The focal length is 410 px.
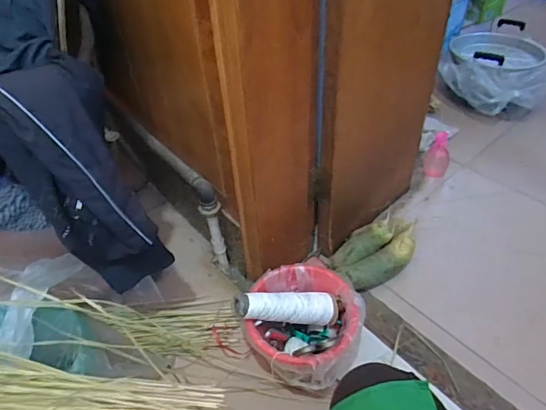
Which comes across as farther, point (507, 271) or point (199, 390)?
point (507, 271)

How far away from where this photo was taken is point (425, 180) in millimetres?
1398

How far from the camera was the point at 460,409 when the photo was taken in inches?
34.36

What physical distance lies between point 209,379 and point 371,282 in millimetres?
435

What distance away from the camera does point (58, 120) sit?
2.112 ft

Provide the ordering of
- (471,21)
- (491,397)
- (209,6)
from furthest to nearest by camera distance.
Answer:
(471,21) → (491,397) → (209,6)

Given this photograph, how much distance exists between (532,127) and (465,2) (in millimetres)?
717

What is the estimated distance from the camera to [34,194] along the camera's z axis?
673 millimetres

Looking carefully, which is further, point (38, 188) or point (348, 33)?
point (348, 33)

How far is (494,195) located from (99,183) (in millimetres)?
1205

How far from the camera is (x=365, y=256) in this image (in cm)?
108.2

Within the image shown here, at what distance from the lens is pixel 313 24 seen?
722 mm

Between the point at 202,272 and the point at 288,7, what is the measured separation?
0.735 metres

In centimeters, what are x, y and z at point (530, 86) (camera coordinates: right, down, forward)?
(94.3, -43.6, 148.6)

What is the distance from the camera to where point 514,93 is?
4.874 ft

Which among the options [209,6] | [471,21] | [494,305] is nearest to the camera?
[209,6]

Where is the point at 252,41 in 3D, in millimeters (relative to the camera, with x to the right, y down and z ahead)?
(-33, -263, 646)

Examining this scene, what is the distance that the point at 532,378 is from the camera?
94.1 centimetres

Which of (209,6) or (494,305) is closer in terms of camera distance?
(209,6)

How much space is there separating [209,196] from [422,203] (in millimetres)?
696

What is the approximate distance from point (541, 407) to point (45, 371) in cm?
95.8

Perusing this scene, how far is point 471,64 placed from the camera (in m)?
1.533

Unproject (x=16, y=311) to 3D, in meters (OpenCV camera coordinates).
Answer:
(-0.464, 0.191, 0.758)
